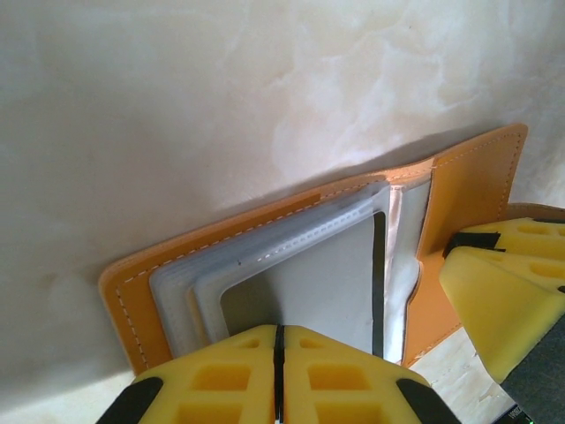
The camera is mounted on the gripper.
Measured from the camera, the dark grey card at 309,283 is 0.095 metres away.
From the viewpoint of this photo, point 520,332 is 0.099 metres away.
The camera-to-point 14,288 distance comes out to 0.066 metres.
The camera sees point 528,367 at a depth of 0.099 metres.
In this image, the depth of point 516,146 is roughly 0.143 metres.
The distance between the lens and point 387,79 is 0.095 metres.
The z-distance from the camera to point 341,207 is 0.094 metres.
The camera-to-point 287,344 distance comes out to 0.077 metres.
